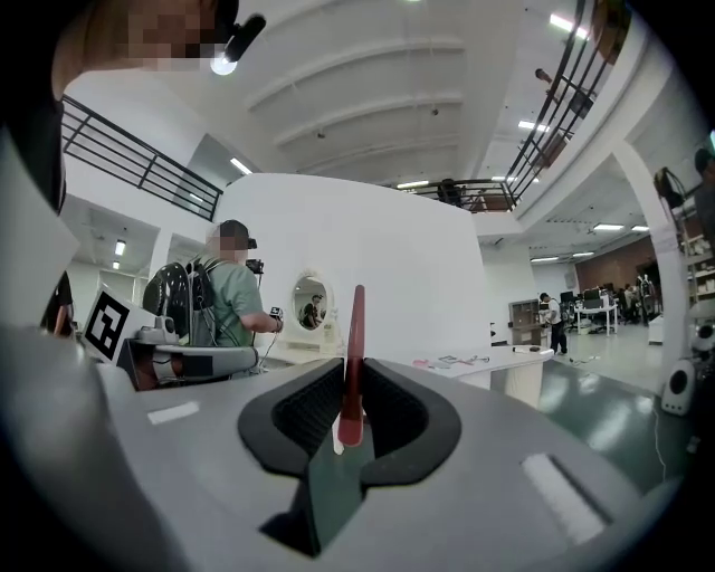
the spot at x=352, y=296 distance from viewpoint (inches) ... 65.4
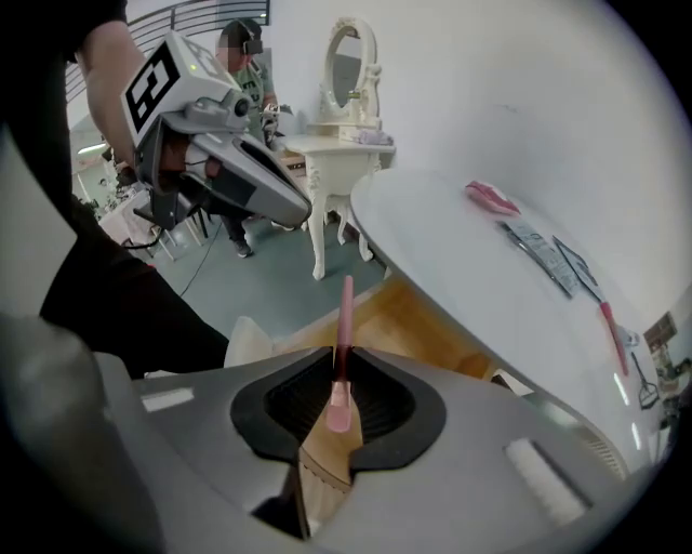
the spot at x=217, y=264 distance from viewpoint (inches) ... 48.4
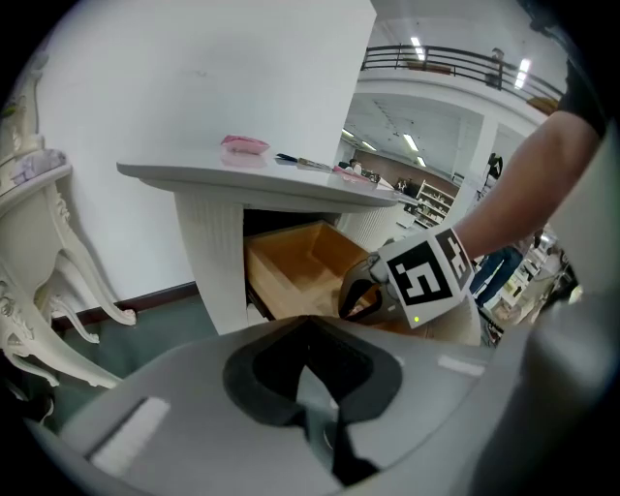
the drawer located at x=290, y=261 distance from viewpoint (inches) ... 14.6
